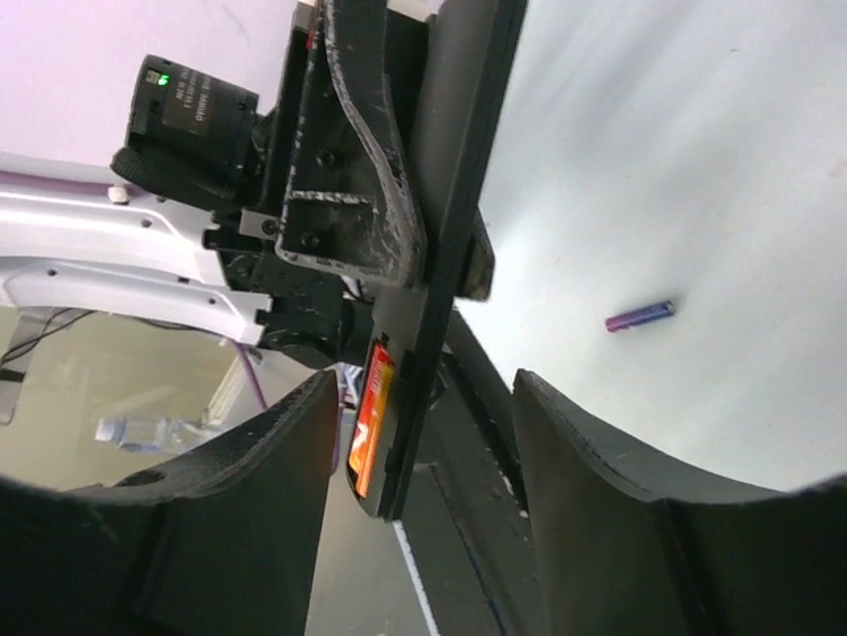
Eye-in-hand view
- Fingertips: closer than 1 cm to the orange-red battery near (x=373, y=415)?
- No
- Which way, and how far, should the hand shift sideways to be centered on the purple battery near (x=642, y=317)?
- 13.6 cm right
